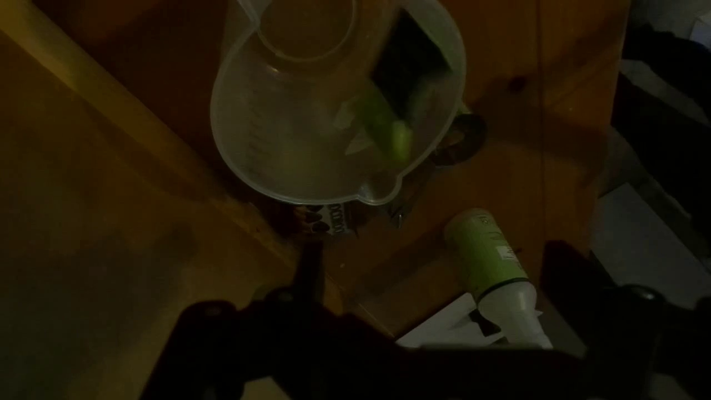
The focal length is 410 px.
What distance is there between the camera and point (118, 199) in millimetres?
245

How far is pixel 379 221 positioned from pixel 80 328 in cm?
34.2

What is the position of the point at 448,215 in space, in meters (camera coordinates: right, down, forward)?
(0.116, 0.018, 0.522)

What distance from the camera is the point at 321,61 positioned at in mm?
316

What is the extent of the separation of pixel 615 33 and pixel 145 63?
0.395m

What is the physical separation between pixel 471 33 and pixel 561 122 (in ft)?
0.573

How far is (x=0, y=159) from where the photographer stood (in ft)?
0.607

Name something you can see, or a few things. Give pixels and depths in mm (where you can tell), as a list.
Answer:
- green packet [401, 85]
- green-and-white bottle [491, 256]: 477 mm
- pouring lip [380, 189]: 268 mm
- plastic jar [278, 145]: 273 mm

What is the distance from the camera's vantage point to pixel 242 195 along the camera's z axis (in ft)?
1.320

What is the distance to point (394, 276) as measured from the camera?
60.6 centimetres

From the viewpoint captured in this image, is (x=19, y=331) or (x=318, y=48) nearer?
(x=19, y=331)

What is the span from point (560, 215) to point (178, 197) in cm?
51.8

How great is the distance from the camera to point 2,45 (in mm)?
209

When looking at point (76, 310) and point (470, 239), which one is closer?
point (76, 310)

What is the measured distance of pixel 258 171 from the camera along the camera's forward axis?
0.790 ft

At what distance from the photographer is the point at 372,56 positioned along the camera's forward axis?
0.997 feet

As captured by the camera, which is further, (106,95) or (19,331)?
(106,95)

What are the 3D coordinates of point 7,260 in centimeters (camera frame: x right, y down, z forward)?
(-14.7, 2.5, 17.2)
